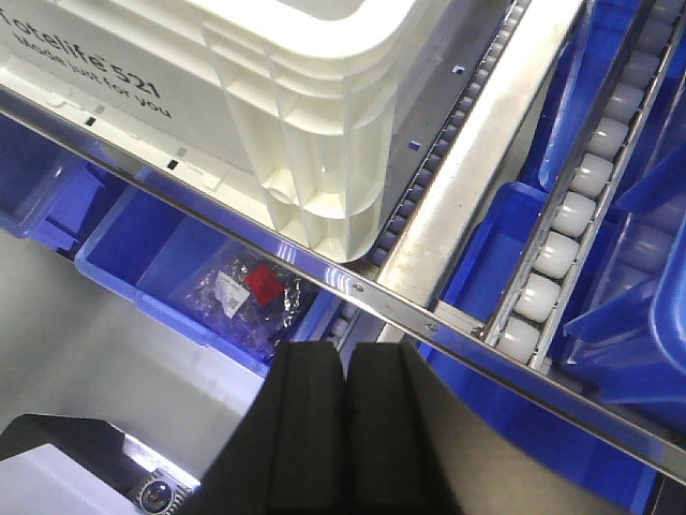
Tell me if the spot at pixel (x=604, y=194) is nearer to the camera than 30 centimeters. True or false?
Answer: False
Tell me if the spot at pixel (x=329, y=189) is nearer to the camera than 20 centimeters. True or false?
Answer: False
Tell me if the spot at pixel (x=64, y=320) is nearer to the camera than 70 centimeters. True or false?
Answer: False
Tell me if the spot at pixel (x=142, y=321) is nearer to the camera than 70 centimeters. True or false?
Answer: False
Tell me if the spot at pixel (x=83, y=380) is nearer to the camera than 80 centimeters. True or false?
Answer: False
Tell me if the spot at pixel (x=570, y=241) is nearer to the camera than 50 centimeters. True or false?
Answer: True
